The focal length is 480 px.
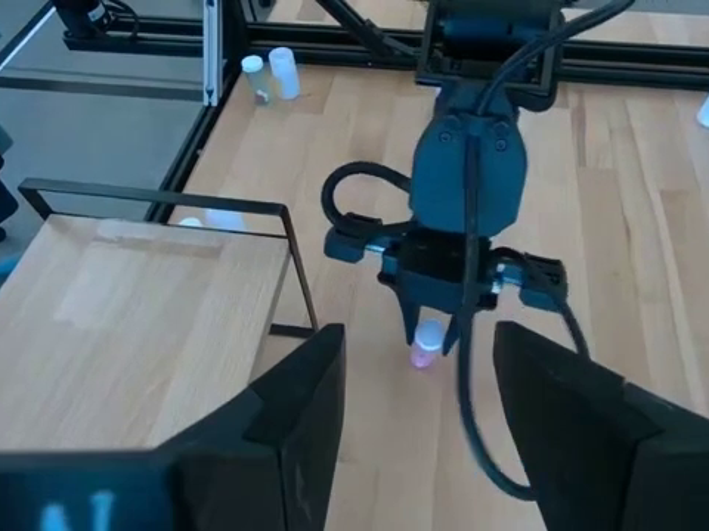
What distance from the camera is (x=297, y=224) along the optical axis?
1.808 feet

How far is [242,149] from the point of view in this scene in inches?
24.63

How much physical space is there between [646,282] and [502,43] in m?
0.329

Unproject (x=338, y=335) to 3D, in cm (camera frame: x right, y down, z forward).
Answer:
(-0.3, 1.4, 9.7)

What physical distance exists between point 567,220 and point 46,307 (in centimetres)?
50.0

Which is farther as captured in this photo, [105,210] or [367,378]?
[367,378]

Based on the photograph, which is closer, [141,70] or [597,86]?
[597,86]

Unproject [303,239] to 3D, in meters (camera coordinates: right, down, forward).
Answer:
(-0.057, -0.029, 0.538)

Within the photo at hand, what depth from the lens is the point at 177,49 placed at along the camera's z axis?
74.7 cm

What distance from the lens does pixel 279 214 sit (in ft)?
1.071

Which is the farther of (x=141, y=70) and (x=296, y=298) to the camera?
(x=141, y=70)

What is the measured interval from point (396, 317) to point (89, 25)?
2.190 ft

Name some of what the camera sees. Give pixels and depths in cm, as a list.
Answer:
- pink medicine bottle (426, 350): 40.2 cm

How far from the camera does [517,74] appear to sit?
0.848 feet

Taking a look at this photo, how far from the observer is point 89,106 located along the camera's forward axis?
1996 mm

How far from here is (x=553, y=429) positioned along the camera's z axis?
3.13 inches

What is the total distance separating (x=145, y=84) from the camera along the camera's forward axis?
2.051 m

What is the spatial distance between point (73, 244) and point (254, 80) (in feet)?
1.205
